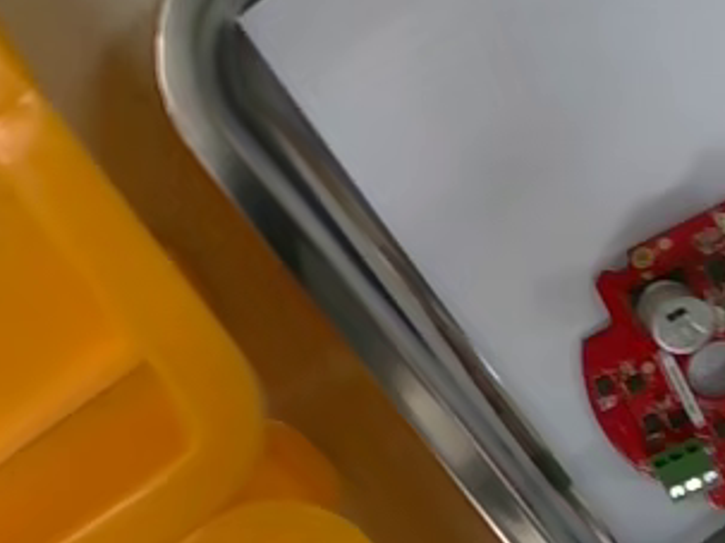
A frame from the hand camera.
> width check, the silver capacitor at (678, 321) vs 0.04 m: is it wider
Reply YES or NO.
NO
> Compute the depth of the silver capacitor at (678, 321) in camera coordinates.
0.248 m
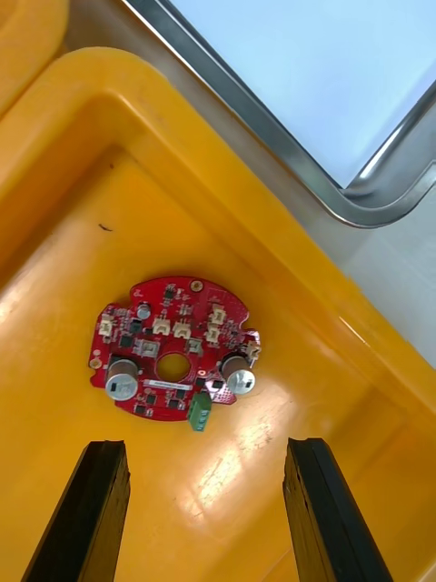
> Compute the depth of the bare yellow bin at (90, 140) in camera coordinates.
0.150 m
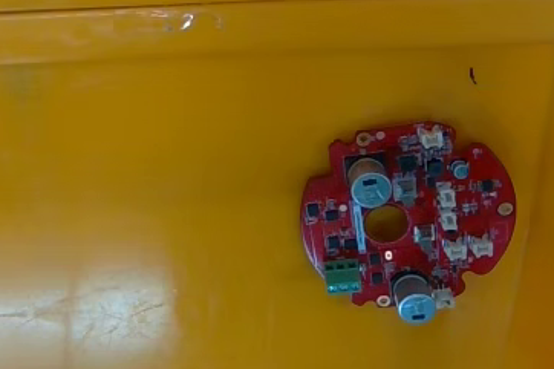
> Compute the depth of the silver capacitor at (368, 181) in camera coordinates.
0.242 m
